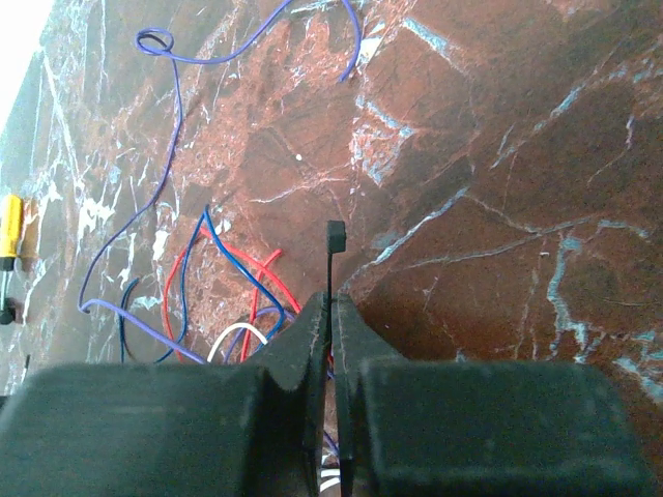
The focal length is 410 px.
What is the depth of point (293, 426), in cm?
5.0
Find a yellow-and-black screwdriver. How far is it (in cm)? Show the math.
Pixel: (12, 204)
Edge pixels: (3, 324), (13, 195)
Apparent span = √((13 − 3)² + (324 − 195)²) = 129 px
Real span ≈ 14.7 cm
Distance = focal length × real span / apparent span = 410 × 14.7 / 129 = 46.7 cm
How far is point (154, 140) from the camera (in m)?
0.268
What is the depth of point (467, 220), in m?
0.128
